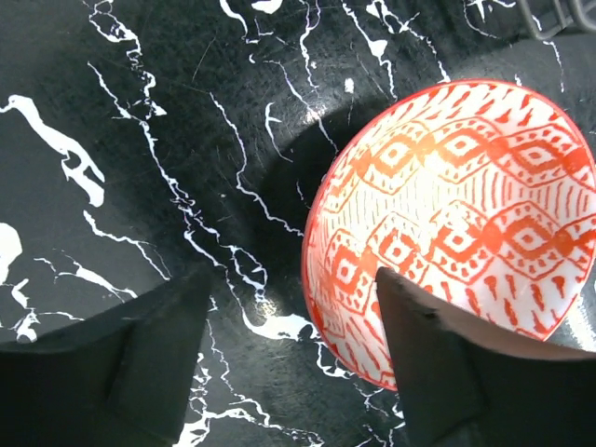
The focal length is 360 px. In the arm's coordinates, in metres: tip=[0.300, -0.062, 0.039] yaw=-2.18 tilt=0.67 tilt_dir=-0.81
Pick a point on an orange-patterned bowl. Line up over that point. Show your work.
Orange-patterned bowl: at (464, 191)
Going straight down, the gripper lands at: (294, 273)
Error right in the picture ≈ 0.083 m
Error up in the picture ≈ 0.032 m
Picture right, in the arm's axes = (cos(yaw), sin(yaw)) = (cos(-2.18), sin(-2.18)) = (-0.572, -0.820)
Picture up, in the arm's axes = (-sin(yaw), cos(yaw)) = (0.820, -0.572)
Move = error right × picture right + error up × picture up = 0.083 × (-0.572, -0.820) + 0.032 × (0.820, -0.572) = (-0.021, -0.086) m
Target = tip + move = (0.300, -0.062) + (-0.021, -0.086) = (0.279, -0.148) m
Distance to move = √((-0.021)² + (-0.086)²) = 0.089 m
Lined up before the move (within 0.02 m)? 0.089 ≥ 0.02, so no
